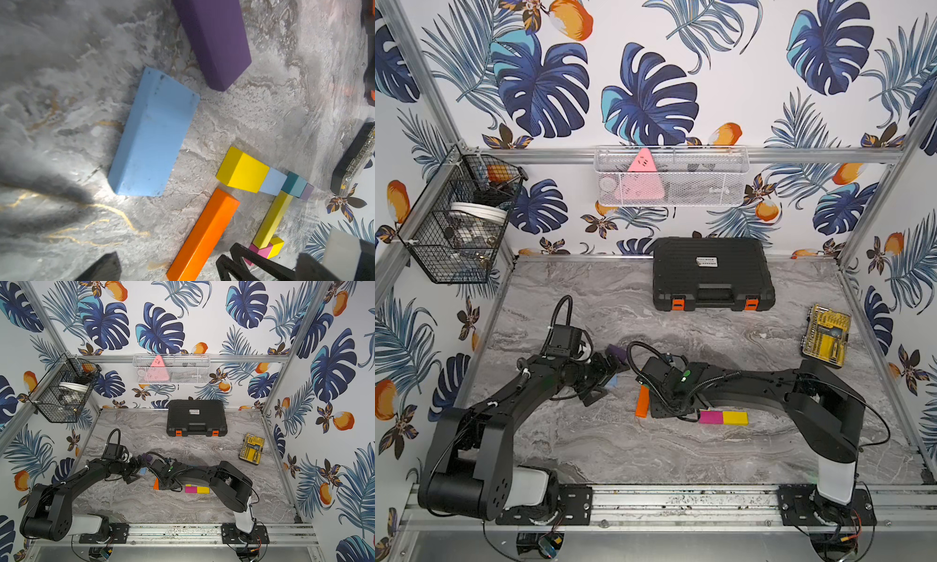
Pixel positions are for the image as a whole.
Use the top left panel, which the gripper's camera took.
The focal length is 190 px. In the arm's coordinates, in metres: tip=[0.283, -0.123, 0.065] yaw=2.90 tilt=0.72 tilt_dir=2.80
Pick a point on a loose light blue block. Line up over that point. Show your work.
Loose light blue block: at (152, 133)
Going straight down, the gripper lands at: (154, 203)
Offset right in the image ≈ 0.000 m
Offset up in the image ≈ 0.055 m
Image right, in the arm's axes = (cos(yaw), sin(yaw)) = (cos(2.90), sin(2.90)) = (-0.971, 0.239)
Image up, in the arm's axes = (-sin(yaw), cos(yaw)) = (-0.239, -0.971)
Move = offset right × image right + offset up × image up = 0.000 × (-0.971, 0.239) + 0.055 × (-0.239, -0.971) = (-0.013, -0.053) m
Goal = tip + move = (0.283, -0.123) + (-0.013, -0.053) = (0.270, -0.176) m
Distance to move = √((-0.013)² + (-0.053)²) = 0.055 m
Already lined up (within 0.02 m)? 0.055 ≥ 0.02, so no
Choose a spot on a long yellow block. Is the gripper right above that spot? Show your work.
Long yellow block: at (273, 223)
Going straight down, the gripper lands at: (154, 203)
Offset right in the image ≈ 0.165 m
Offset up in the image ≈ -0.128 m
Image right, in the arm's axes = (cos(yaw), sin(yaw)) = (cos(2.90), sin(2.90)) = (-0.971, 0.239)
Image up, in the arm's axes = (-sin(yaw), cos(yaw)) = (-0.239, -0.971)
Move = offset right × image right + offset up × image up = 0.165 × (-0.971, 0.239) + (-0.128) × (-0.239, -0.971) = (-0.130, 0.164) m
Goal = tip + move = (0.283, -0.123) + (-0.130, 0.164) = (0.153, 0.041) m
Distance to move = √((-0.130)² + 0.164²) = 0.209 m
Lined up (within 0.02 m)? 0.209 ≥ 0.02, so no
